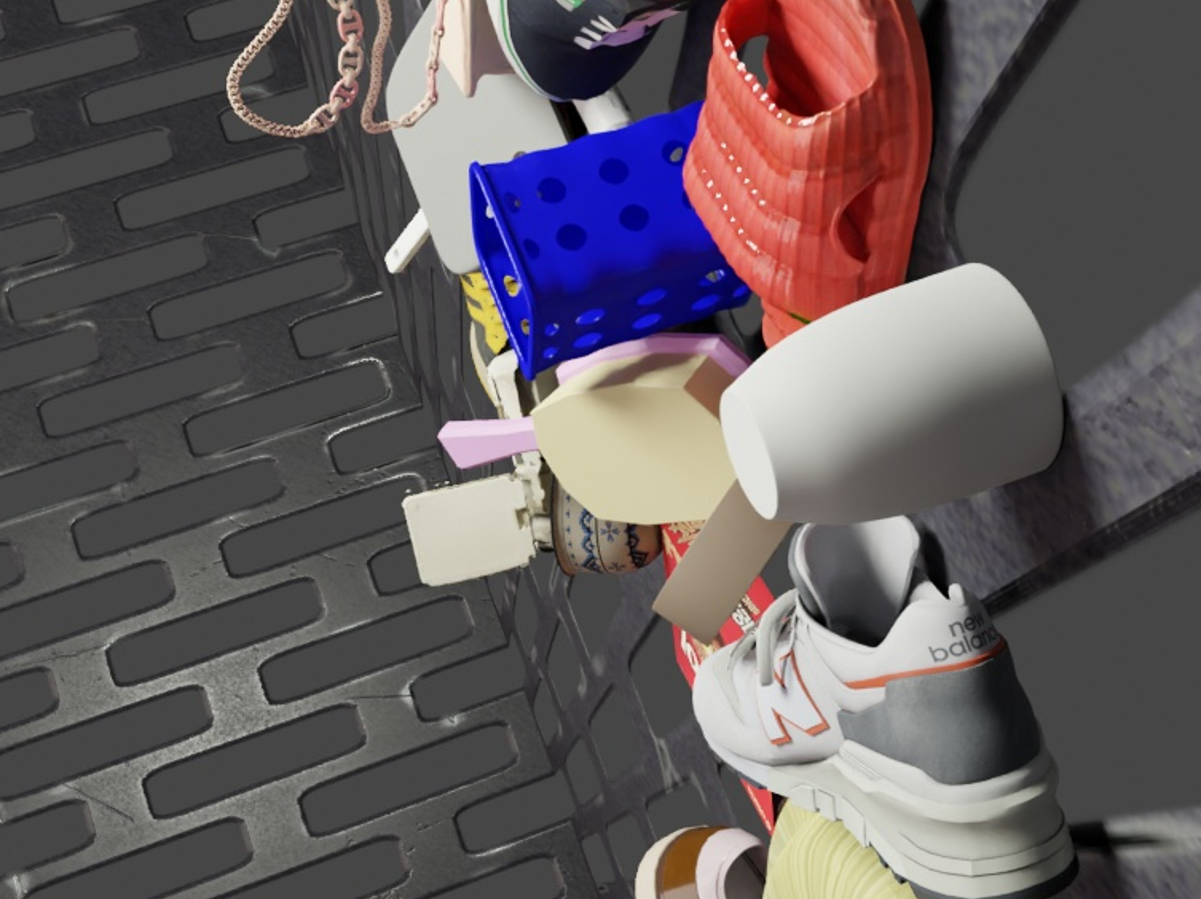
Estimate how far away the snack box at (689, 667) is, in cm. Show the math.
Edges: (667, 524), (770, 831)
Physical size ≈ 19.5 cm
Size in the image = √((770 - 667)² + (831 - 524)²) = 324 px
Focal length ≈ 1460 px
Depth = focal length · physical size / size in the image = 1460 · 19.5 / 324 = 87.9 cm
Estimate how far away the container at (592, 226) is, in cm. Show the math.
Edges: (484, 279), (702, 222)
Physical size ≈ 10.3 cm
Size in the image = √((702 - 484)² + (279 - 222)²) = 225 px
Depth = focal length · physical size / size in the image = 1460 · 10.3 / 225 = 66.8 cm
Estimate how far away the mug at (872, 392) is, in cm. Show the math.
Edges: (729, 460), (1051, 353)
Physical size ≈ 11.2 cm
Size in the image = √((1051 - 729)² + (460 - 353)²) = 339 px
Depth = focal length · physical size / size in the image = 1460 · 11.2 / 339 = 48.2 cm
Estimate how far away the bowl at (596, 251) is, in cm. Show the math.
Edges: (487, 279), (698, 217)
Physical size ≈ 12.1 cm
Size in the image = √((698 - 487)² + (279 - 217)²) = 220 px
Depth = focal length · physical size / size in the image = 1460 · 12.1 / 220 = 80.3 cm
